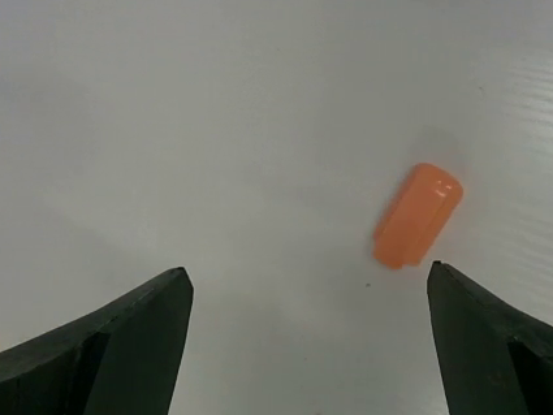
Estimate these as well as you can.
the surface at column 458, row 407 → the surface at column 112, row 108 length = 22.8 centimetres
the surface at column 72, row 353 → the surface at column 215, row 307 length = 17.0 centimetres
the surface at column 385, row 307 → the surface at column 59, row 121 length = 20.1 centimetres
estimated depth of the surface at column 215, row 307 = 25.7 centimetres
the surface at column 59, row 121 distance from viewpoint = 29.1 centimetres
